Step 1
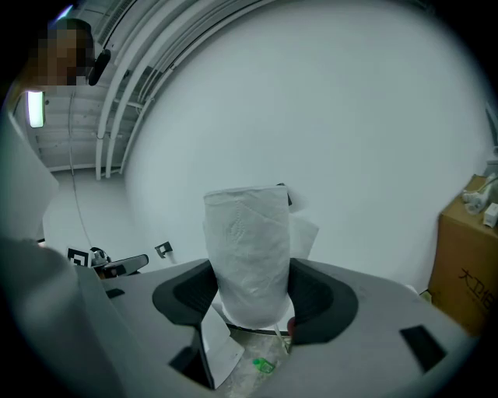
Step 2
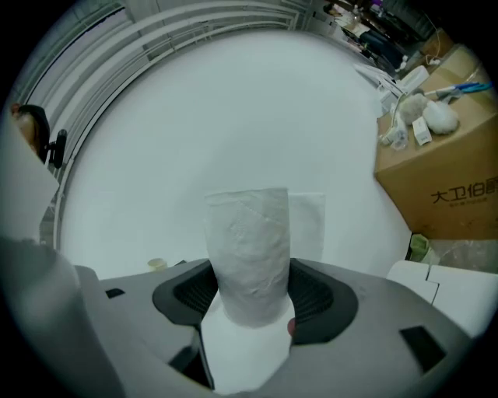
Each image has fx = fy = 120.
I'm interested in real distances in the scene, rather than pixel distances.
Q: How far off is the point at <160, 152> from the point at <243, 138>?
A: 345 mm
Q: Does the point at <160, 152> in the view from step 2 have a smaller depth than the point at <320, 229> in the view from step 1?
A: Yes
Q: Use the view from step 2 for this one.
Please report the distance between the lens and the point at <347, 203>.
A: 385 mm
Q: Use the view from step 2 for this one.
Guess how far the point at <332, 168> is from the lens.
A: 407 mm
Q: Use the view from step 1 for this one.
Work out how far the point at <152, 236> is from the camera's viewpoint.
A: 1252 mm
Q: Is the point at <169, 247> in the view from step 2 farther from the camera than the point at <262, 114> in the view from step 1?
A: No
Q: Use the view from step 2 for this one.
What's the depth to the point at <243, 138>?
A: 413 mm
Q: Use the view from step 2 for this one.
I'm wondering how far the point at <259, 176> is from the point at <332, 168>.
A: 305 mm
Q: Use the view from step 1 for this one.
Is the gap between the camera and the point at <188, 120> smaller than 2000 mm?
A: Yes
